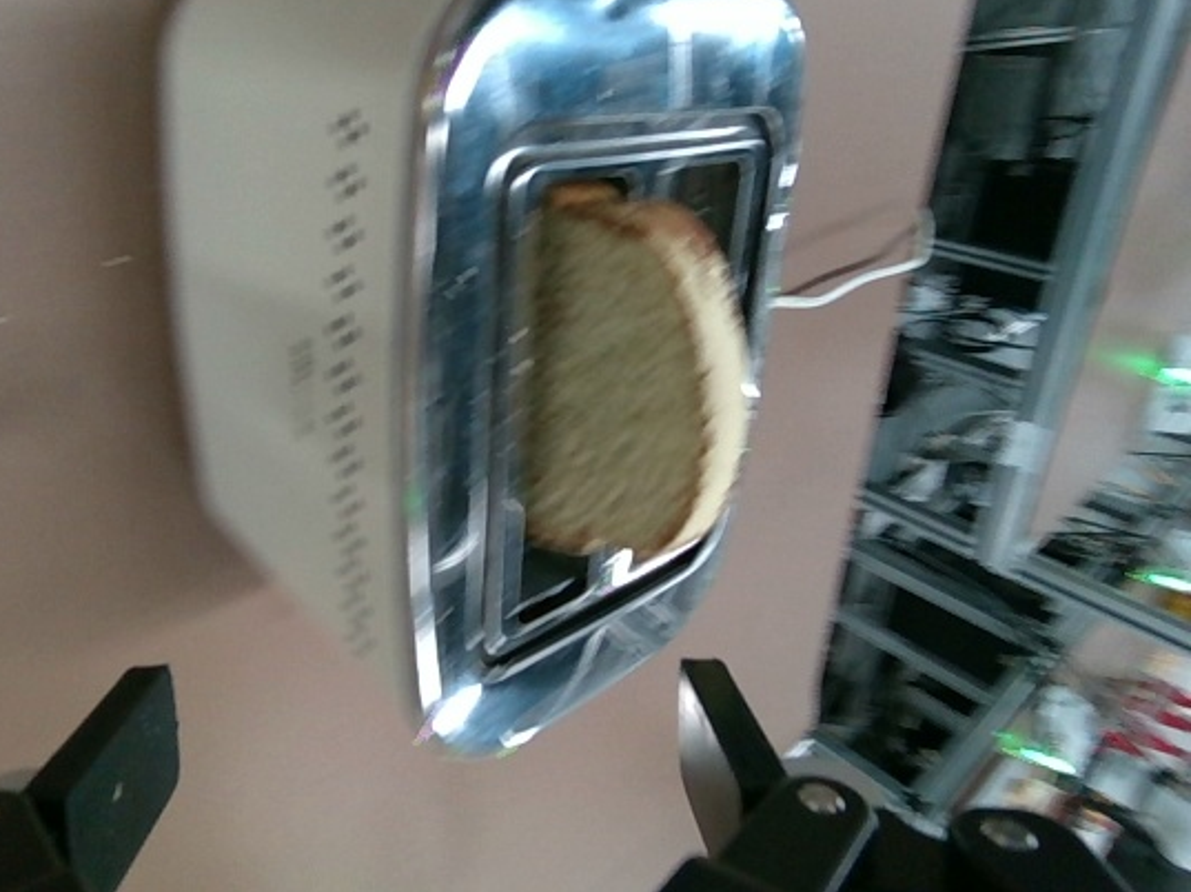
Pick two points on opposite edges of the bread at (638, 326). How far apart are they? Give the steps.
True size ≈ 9.5 cm
Edges: (630, 549), (643, 203)
Size in pixels = √((643 - 630)² + (549 - 203)²) = 346 px
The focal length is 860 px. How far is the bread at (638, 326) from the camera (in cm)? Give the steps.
Depth = focal length × true size / size in pixels = 860 × 9.5 / 346 = 23.6 cm
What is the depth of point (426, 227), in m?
0.196
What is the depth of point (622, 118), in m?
0.217
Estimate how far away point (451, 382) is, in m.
0.214
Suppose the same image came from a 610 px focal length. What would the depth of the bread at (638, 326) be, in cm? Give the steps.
Depth = focal length × true size / size in pixels = 610 × 9.5 / 346 = 16.7 cm
